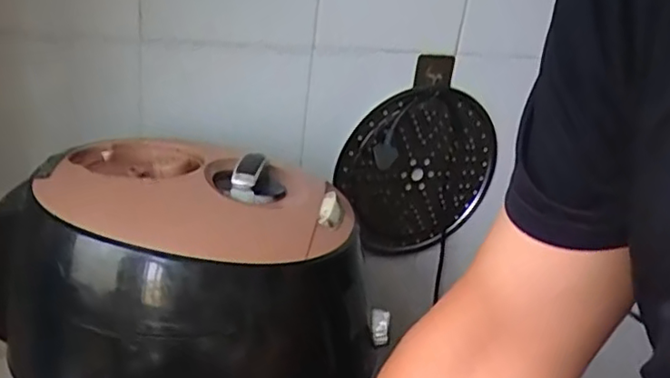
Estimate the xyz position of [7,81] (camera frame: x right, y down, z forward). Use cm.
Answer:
(-35.5, -11.7, 67.9)

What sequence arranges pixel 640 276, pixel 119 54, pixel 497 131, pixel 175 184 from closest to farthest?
pixel 640 276 → pixel 175 184 → pixel 119 54 → pixel 497 131

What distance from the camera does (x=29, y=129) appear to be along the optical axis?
800 millimetres

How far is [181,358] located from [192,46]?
366 mm

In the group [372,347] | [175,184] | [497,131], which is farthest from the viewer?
[497,131]

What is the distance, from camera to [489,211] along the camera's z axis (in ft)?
3.144

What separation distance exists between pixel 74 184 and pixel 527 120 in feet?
1.227

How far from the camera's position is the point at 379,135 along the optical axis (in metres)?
0.828

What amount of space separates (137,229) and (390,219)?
479mm

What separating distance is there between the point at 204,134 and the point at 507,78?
43.6 centimetres

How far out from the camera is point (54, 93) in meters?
0.758

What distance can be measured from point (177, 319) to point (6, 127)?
0.414 meters

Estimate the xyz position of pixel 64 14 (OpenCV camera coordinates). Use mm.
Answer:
(-250, -160, 576)

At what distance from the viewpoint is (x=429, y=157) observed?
2.891ft

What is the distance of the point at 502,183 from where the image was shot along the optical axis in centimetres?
94.0

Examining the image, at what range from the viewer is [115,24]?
65.6 centimetres

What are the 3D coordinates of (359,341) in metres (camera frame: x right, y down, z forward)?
(0.024, 0.144, 0.593)

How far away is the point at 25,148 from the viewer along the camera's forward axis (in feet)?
2.725

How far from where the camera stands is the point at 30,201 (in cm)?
51.6

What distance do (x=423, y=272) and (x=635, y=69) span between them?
2.321 ft

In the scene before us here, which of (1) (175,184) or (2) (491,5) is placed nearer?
(1) (175,184)

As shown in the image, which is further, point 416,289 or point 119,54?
point 416,289

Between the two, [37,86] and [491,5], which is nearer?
[37,86]
